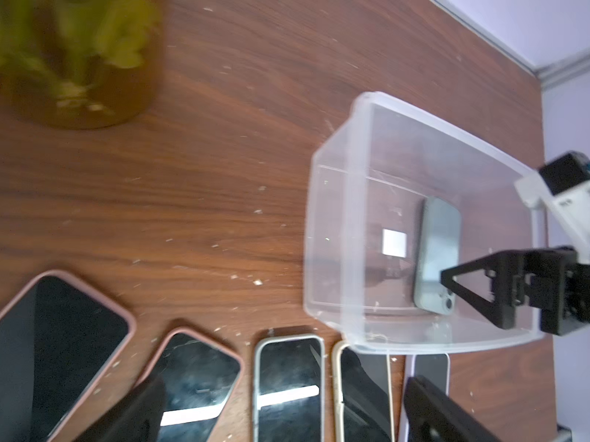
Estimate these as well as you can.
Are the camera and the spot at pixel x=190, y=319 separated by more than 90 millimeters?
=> Yes
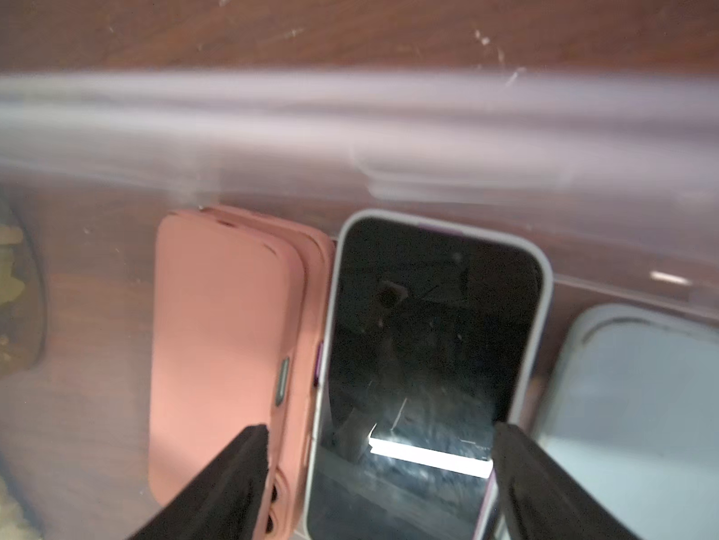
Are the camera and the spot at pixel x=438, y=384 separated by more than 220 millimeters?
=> No
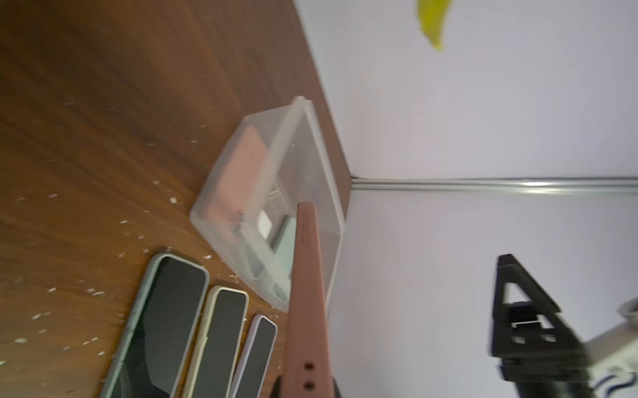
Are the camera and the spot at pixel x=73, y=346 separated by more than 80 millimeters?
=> Yes
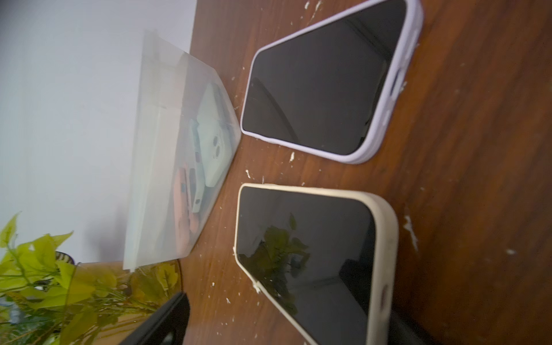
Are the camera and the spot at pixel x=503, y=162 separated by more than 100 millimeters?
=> No
